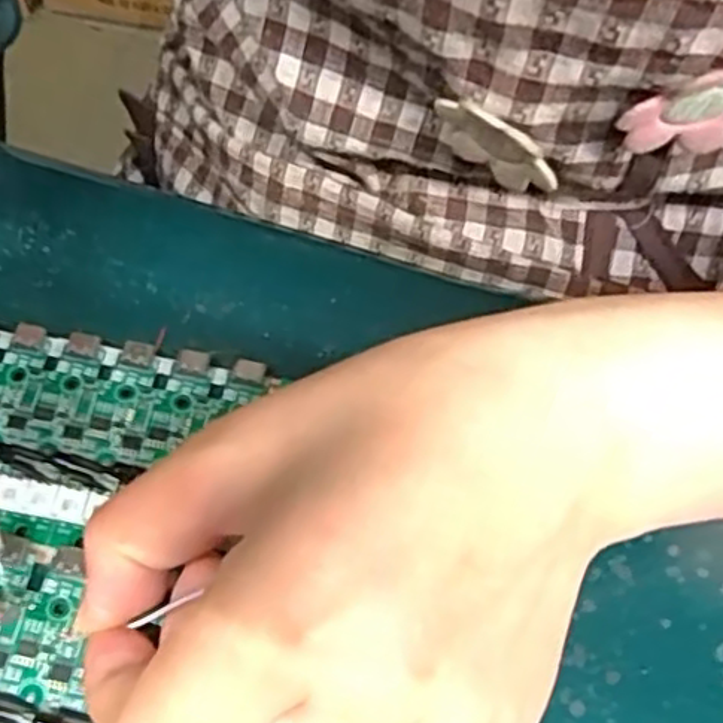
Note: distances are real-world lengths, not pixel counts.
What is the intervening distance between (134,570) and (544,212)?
19.2 centimetres

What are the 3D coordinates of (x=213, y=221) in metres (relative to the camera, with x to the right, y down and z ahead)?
(-0.048, -0.043, 0.273)

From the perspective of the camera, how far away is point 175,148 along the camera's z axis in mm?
352

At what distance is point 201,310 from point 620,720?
15.4 centimetres

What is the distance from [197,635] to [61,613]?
7.3 cm

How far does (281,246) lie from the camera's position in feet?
0.883

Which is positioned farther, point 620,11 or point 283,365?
point 283,365

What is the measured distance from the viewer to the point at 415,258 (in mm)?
309

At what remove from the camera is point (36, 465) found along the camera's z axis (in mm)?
214

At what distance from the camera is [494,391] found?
6.60 inches

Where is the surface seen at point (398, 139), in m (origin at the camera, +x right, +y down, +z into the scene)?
(0.009, -0.067, 0.281)

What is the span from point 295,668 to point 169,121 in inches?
10.79

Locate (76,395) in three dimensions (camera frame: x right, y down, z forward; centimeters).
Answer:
(-8.0, 1.0, 22.9)

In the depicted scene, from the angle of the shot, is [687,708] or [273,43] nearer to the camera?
[687,708]

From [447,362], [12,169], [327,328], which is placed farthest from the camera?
[12,169]

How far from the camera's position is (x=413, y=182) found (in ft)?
0.990

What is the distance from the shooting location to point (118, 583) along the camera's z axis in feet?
0.578

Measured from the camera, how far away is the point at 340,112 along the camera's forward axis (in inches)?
10.99

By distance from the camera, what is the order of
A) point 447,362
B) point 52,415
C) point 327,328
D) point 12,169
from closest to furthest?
point 447,362 → point 52,415 → point 327,328 → point 12,169

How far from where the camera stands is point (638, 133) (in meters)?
0.241

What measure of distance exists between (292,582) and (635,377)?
9.0cm

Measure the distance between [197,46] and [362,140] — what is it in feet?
0.259

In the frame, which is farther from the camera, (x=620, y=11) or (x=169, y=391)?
(x=169, y=391)
